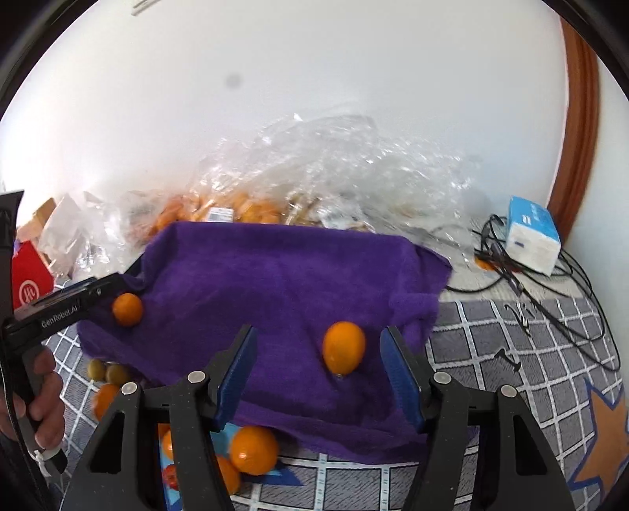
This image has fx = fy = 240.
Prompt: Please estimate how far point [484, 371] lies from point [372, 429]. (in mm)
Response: ~118 mm

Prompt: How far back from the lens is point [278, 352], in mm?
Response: ~192 mm

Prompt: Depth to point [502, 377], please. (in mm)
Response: ~147 mm

